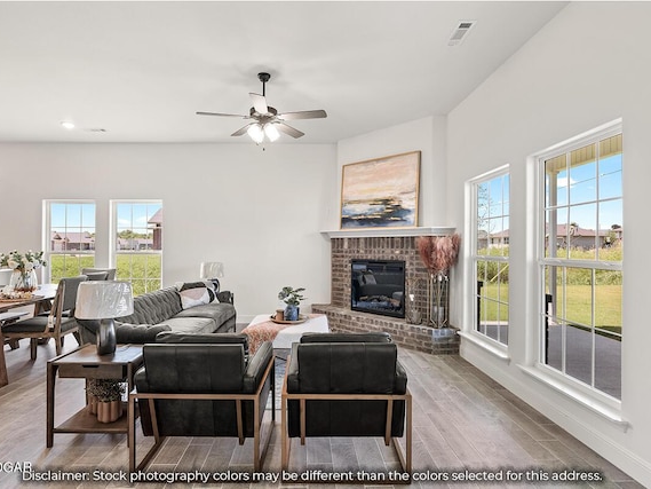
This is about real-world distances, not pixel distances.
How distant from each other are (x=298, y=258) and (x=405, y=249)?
6.48 ft

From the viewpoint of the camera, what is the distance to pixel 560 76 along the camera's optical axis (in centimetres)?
296

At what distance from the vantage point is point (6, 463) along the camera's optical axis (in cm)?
233

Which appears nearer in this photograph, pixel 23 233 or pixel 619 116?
pixel 619 116

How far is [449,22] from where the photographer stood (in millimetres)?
3016

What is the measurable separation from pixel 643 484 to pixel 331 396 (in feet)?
6.01

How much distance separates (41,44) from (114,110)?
5.50ft

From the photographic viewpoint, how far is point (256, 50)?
3383 millimetres

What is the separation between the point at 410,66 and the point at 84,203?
232 inches

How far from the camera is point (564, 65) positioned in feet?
9.57

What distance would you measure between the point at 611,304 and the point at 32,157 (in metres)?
8.17

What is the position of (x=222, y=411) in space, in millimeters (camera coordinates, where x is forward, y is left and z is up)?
(2257, 612, -992)

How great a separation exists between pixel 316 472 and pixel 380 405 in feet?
1.81

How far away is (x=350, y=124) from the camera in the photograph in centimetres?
559

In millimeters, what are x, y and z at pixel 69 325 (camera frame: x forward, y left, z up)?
(4435, 3032, -962)

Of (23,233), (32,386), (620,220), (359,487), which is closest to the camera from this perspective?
(359,487)

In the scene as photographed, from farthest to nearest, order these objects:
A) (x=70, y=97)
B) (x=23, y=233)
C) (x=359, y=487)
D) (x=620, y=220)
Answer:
(x=23, y=233) → (x=70, y=97) → (x=620, y=220) → (x=359, y=487)

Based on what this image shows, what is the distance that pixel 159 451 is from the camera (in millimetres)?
2473

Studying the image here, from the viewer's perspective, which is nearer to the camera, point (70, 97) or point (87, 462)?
point (87, 462)

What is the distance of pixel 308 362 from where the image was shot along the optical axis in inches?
86.9

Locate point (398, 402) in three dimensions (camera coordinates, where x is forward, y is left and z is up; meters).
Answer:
(2.29, -0.43, -0.93)

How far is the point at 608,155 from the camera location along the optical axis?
106 inches
